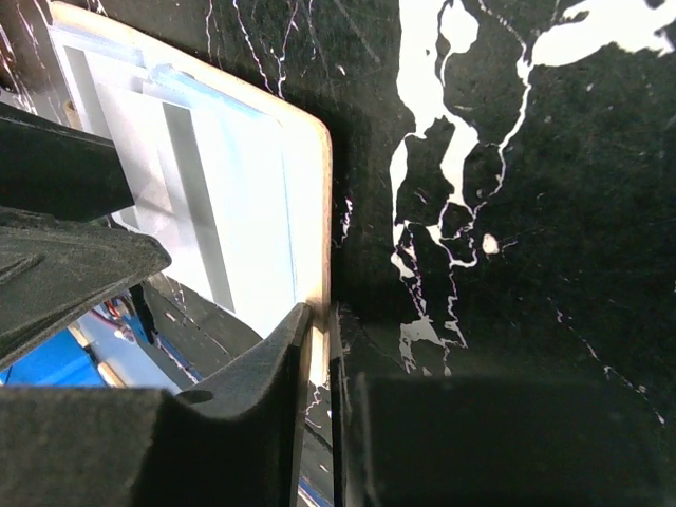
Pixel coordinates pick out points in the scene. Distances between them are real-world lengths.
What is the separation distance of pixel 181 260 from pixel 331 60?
4.90 inches

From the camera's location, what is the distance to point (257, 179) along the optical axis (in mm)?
136

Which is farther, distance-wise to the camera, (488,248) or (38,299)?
(38,299)

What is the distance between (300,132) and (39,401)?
0.307 ft

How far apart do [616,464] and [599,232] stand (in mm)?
60

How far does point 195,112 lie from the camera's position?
142 mm

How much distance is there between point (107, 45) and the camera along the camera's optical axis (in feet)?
0.56

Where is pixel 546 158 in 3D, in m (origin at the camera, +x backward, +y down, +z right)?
(-0.081, -0.017, 0.037)

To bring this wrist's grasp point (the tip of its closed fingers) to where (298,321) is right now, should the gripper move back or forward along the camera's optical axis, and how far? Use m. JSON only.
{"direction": "back", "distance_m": 0.025}

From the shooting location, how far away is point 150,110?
160mm

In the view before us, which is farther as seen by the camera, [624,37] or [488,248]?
[488,248]

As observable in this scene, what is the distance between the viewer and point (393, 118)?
10.0cm

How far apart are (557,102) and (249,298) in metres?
0.13

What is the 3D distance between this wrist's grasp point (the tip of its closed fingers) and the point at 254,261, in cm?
3.0

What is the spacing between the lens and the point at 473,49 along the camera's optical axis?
81 millimetres

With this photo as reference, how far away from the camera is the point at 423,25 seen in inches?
3.36

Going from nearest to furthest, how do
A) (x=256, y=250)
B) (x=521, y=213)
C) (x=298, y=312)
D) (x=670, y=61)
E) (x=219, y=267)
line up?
(x=670, y=61), (x=521, y=213), (x=298, y=312), (x=256, y=250), (x=219, y=267)

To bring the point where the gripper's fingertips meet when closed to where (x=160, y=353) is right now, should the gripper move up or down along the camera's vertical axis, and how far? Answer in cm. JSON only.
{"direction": "down", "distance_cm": 6.4}

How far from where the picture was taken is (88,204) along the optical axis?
7.29 inches

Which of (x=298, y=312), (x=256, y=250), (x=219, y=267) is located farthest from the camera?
(x=219, y=267)

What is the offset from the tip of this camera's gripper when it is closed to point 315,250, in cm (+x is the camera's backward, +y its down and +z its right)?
(1.6, -2.0, 0.0)

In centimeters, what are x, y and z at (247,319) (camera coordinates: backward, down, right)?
(-18.4, 2.7, -3.6)

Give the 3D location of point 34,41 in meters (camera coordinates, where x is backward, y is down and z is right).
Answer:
(-0.240, -0.111, -0.159)

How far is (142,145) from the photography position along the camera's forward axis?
0.568 feet

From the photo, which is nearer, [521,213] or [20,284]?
[521,213]

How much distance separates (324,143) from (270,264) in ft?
0.18

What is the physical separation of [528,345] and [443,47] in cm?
6.7
